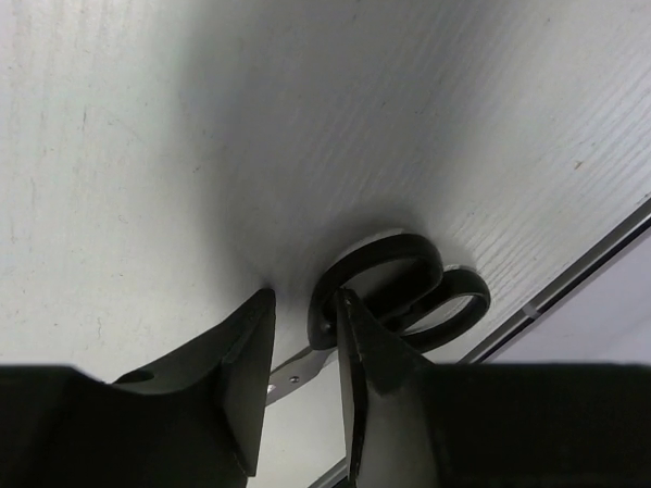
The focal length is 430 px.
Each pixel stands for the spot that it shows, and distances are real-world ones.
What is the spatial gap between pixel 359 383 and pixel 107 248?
91mm

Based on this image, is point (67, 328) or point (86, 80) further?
point (67, 328)

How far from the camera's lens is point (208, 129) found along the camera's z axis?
4.01 inches

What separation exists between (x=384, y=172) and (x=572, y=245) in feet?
0.27

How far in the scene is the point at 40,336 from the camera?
14.7 centimetres

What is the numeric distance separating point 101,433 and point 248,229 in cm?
8.8

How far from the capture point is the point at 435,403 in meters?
0.03

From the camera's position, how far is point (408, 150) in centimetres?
11.4

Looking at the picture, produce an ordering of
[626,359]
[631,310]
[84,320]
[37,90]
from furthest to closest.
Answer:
[626,359] > [631,310] > [84,320] > [37,90]

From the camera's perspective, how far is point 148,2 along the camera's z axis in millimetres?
82

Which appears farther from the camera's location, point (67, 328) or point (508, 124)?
point (67, 328)

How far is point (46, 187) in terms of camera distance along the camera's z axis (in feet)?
0.35

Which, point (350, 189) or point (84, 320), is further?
point (84, 320)

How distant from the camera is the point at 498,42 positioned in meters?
0.10

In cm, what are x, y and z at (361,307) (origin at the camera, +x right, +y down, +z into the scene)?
(1.0, 1.8, 12.2)

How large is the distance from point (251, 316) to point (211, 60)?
0.204ft

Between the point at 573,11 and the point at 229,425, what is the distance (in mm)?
113

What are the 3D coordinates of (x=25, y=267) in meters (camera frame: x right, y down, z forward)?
(-0.089, 0.007, 0.124)

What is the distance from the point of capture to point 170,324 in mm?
152

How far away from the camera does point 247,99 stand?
0.10 meters

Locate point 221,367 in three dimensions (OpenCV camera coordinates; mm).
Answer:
(-19, 23, 79)

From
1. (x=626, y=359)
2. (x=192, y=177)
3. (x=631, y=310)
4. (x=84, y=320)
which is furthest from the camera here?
(x=626, y=359)

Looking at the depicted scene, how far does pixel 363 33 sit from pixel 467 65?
0.03 metres
